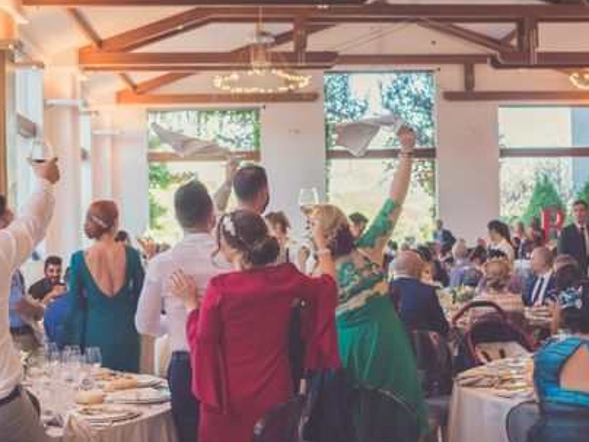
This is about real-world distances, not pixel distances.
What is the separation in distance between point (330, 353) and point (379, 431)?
1.14ft

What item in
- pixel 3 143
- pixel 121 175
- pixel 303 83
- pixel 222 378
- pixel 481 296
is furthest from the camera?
pixel 121 175

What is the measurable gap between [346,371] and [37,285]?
487 centimetres

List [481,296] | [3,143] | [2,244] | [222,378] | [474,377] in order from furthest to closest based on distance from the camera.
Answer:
[3,143], [481,296], [474,377], [222,378], [2,244]

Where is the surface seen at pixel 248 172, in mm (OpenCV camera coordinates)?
(-196, -205, 3717)

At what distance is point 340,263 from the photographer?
3835 millimetres

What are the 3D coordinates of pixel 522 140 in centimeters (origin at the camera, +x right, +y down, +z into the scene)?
(477, -167, 1813)

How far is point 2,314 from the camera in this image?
8.51ft

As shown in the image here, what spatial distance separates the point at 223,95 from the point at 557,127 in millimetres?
7005

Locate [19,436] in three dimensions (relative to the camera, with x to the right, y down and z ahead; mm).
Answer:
(-834, 655, 2625)

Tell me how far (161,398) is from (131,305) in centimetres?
98

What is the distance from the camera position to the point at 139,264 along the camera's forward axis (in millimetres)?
4459

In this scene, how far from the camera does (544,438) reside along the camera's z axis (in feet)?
9.28

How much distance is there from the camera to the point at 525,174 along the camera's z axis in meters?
18.1

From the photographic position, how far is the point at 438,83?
17856 millimetres

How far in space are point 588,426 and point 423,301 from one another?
8.65 ft

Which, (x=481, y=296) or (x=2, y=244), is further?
(x=481, y=296)

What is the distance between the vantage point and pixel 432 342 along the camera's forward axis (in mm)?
4666

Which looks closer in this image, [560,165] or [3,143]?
[3,143]

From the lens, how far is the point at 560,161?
1817 cm

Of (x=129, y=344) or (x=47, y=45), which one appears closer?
(x=129, y=344)

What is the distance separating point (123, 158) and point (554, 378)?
50.9 feet

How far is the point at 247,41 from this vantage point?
14179mm
